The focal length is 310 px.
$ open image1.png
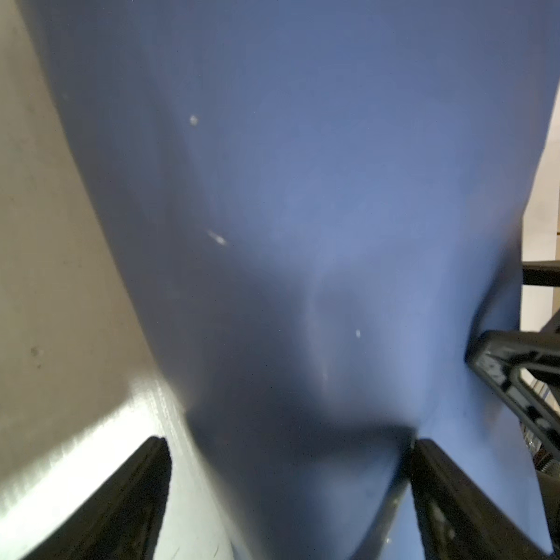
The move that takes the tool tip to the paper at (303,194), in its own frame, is zero centimetres to the right, eight centimetres up and one centimetre back.
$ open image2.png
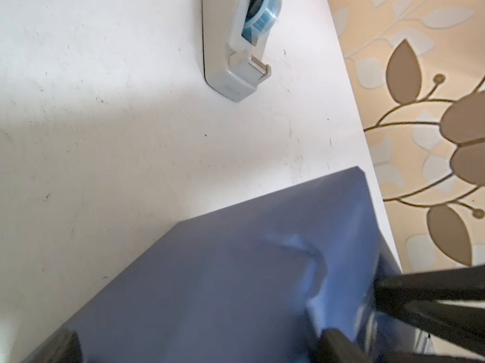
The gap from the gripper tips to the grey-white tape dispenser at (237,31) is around twenty-five centimetres.
